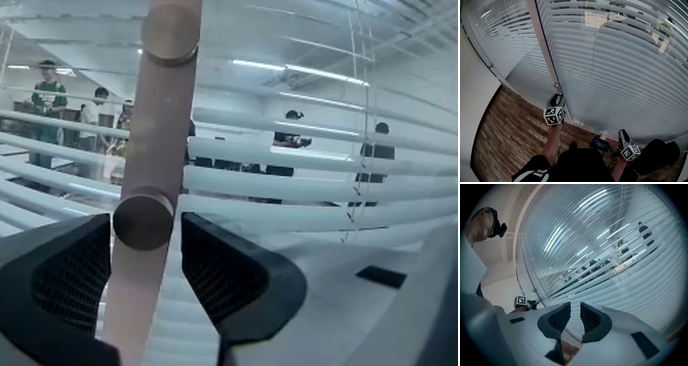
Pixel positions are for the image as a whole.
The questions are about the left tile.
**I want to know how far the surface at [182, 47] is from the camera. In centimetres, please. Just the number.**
9.4

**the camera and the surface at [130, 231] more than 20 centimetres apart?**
No

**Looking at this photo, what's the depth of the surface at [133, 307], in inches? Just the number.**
5.5

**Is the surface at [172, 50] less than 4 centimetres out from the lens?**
No

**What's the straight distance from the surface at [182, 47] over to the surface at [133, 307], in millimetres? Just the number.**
178

